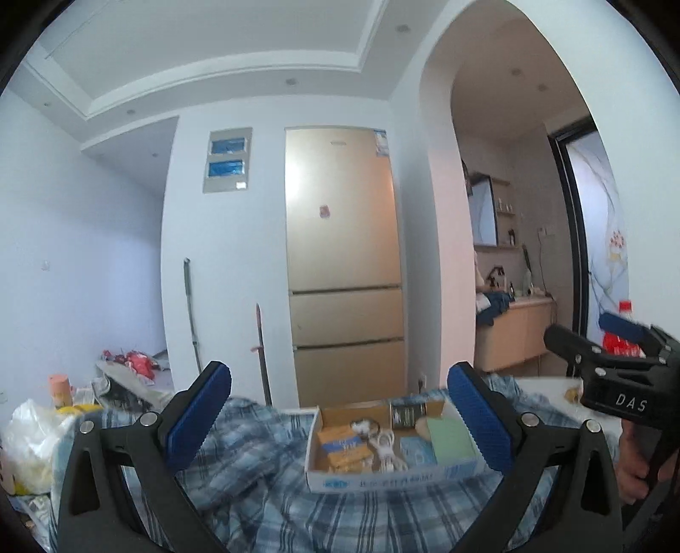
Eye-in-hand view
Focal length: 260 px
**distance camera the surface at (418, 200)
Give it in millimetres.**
Roughly 1483 mm.

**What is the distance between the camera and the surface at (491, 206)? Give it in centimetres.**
Looks like 182.5 cm.

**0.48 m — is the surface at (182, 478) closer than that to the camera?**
yes

